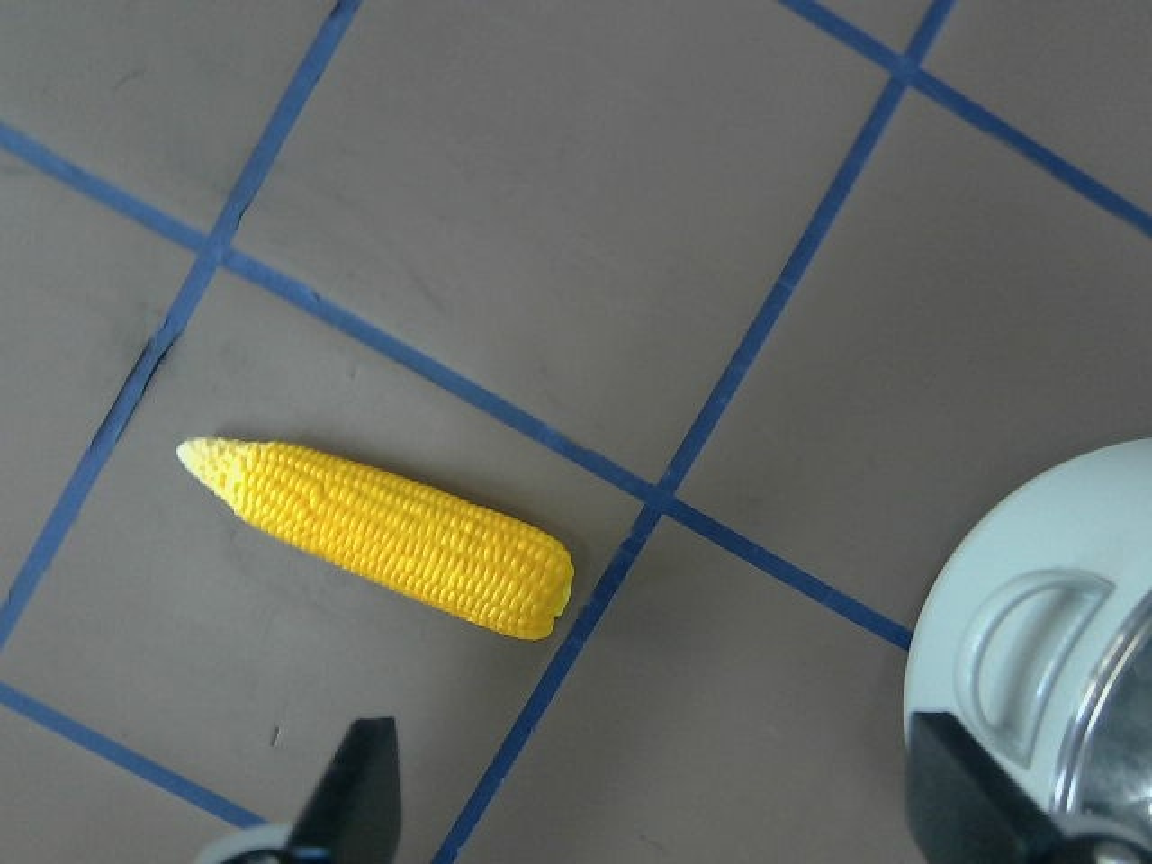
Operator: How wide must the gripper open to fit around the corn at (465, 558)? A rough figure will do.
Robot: 2 in
